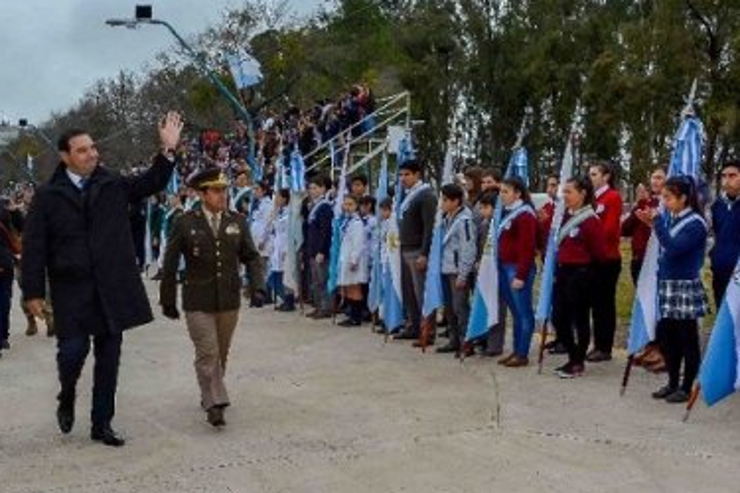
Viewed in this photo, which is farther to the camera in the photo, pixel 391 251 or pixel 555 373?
pixel 391 251

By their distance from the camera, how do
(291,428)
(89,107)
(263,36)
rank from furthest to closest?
1. (89,107)
2. (263,36)
3. (291,428)

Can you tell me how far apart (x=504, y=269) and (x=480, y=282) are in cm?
26

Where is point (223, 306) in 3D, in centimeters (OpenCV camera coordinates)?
(-102, 42, 683)

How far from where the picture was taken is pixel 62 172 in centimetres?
632

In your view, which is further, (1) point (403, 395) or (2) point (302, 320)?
(2) point (302, 320)

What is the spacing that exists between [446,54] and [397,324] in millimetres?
32219

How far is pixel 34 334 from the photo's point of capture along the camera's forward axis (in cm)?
1153

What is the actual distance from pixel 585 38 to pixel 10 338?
108ft

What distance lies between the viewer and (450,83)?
42252mm

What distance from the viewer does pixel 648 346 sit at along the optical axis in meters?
8.57

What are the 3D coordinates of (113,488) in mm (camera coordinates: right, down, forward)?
(-1422, 1339, 5332)

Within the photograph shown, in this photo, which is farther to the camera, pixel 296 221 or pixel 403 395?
pixel 296 221

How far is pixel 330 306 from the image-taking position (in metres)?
13.3

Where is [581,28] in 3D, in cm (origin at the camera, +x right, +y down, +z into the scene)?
(846, -874, 4040)

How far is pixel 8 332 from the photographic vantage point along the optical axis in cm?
1115

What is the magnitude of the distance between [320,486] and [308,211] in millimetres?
8544

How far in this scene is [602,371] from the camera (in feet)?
28.5

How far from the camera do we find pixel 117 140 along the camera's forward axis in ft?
184

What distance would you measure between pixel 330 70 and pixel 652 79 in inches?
571

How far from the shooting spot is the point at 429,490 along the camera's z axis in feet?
17.1

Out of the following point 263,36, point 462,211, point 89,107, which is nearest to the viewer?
point 462,211

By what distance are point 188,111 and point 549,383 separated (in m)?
38.6
